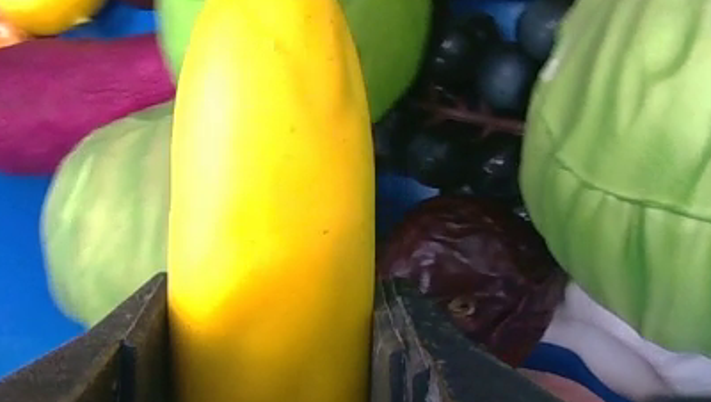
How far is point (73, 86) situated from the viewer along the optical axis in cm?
25.0

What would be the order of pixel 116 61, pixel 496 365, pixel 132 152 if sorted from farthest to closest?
pixel 116 61
pixel 132 152
pixel 496 365

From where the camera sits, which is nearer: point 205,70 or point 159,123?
point 205,70

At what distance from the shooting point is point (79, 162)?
20.4 centimetres

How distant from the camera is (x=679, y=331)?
0.144m

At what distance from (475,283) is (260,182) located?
97 mm

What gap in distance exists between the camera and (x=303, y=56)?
110 millimetres

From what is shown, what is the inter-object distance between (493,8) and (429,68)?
0.030 metres

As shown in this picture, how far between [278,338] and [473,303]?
0.087 metres

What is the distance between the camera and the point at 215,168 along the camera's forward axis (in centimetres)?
11.1

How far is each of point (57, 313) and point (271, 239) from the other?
0.153 metres

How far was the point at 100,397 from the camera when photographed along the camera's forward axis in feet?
0.287

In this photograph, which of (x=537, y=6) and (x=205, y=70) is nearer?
(x=205, y=70)

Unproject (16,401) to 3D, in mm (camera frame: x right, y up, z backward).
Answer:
(-37, -22, -82)

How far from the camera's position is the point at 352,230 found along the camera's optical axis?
0.391ft

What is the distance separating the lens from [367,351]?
13.1 cm

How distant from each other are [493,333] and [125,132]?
0.352 ft

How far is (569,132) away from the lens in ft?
0.484

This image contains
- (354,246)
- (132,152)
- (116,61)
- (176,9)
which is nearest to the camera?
(354,246)

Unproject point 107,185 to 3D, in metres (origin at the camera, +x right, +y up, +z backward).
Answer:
(-0.062, 0.004, -0.191)

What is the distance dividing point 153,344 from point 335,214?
0.108 feet

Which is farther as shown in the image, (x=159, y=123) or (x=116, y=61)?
(x=116, y=61)

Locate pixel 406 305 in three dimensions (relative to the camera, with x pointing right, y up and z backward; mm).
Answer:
(8, -16, -123)
